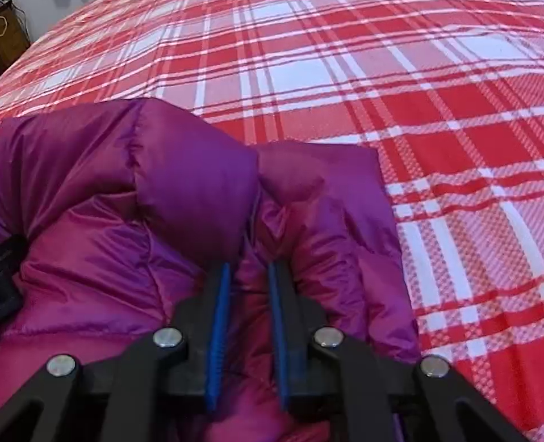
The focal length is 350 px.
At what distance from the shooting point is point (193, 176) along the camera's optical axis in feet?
0.362

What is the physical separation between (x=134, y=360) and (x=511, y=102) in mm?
229

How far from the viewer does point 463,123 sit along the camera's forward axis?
0.562ft

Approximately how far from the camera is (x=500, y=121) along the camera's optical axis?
6.47 inches

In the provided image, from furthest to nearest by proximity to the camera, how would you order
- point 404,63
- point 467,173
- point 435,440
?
point 404,63 → point 467,173 → point 435,440

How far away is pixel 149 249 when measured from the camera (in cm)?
10.9

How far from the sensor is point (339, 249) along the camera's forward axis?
11.1cm

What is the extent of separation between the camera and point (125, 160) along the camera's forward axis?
10.6 cm

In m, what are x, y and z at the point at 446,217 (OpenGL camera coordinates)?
(0.078, 0.000, -0.141)

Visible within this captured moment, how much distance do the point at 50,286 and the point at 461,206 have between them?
16.8cm

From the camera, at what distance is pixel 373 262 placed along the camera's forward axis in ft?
0.378

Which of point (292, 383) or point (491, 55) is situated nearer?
point (292, 383)

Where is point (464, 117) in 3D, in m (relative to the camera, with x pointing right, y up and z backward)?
(0.113, 0.057, -0.174)

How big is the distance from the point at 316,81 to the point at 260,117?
50 mm

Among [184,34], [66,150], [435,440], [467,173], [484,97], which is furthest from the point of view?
[184,34]

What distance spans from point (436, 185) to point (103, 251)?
5.66 inches

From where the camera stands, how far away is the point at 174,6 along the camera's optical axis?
45.9cm

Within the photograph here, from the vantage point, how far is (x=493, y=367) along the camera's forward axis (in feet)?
0.317

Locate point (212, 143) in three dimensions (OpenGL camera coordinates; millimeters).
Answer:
(-21, 27, -118)

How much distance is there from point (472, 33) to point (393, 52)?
0.264 ft

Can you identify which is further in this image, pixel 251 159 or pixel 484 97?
pixel 484 97

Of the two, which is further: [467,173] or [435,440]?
[467,173]

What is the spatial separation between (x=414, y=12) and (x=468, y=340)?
294mm
